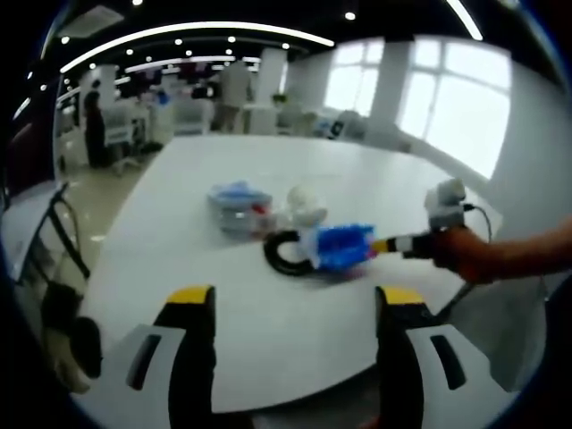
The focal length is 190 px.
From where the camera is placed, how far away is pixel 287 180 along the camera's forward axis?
1.963 ft

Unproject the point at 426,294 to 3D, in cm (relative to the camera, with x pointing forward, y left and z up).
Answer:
(28.5, -26.8, -16.9)

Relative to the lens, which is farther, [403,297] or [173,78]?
[173,78]

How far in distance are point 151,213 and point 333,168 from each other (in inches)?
26.88

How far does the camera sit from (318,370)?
0.568 feet

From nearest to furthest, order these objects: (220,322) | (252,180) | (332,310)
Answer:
(220,322) → (332,310) → (252,180)

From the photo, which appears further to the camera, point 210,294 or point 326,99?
point 326,99

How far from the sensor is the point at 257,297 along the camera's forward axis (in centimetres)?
25.7

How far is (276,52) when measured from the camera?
416.0cm

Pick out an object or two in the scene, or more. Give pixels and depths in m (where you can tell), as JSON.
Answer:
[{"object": "blue pack", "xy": [342, 246], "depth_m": 0.326}, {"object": "black cable coil", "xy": [283, 257]}, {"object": "black chair", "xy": [61, 306]}]

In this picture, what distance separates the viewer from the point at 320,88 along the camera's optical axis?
4155 mm

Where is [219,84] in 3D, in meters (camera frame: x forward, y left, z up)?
(1.976, 0.979, 1.664)

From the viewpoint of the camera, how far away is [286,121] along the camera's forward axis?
244.8 centimetres

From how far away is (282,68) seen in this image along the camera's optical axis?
4503 millimetres

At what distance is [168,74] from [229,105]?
366.5 cm

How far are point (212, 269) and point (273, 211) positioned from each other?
15.6cm

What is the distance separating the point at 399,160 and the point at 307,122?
6.764ft

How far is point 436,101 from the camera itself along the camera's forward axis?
1693 mm
